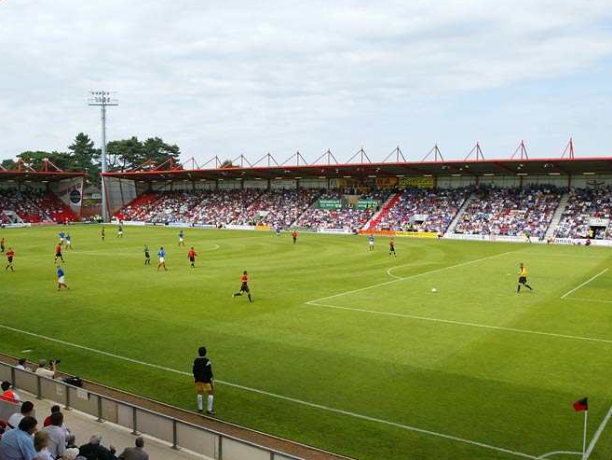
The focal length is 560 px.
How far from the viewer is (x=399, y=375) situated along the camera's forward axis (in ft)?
52.4

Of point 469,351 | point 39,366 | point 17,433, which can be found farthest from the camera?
point 469,351

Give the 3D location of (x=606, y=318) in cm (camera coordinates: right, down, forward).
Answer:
(1246, 369, 2313)

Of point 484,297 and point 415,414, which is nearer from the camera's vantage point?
point 415,414

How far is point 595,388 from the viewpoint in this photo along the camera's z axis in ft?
49.8

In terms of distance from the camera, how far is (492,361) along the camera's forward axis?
17313 millimetres

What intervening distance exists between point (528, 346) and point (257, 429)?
10883 mm

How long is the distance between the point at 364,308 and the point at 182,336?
845cm

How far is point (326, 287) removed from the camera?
2990cm

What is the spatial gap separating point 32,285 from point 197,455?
23531 millimetres

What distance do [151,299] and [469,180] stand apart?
5504 centimetres

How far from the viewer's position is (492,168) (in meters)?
65.8

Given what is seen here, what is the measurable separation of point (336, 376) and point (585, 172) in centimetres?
5794

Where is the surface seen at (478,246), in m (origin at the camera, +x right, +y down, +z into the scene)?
(16.09, 1.62, 52.40)

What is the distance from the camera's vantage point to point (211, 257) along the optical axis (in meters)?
42.6

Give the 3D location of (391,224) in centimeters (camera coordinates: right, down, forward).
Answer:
(1059, -61, 6945)

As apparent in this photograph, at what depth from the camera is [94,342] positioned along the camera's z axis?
19.2m

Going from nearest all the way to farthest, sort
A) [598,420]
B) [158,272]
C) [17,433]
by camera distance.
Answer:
[17,433] → [598,420] → [158,272]

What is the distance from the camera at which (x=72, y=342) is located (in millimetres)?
19164

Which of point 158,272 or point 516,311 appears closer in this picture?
point 516,311

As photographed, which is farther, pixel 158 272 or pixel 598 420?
pixel 158 272

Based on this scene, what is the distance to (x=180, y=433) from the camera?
10.8 meters

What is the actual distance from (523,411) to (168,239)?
161ft
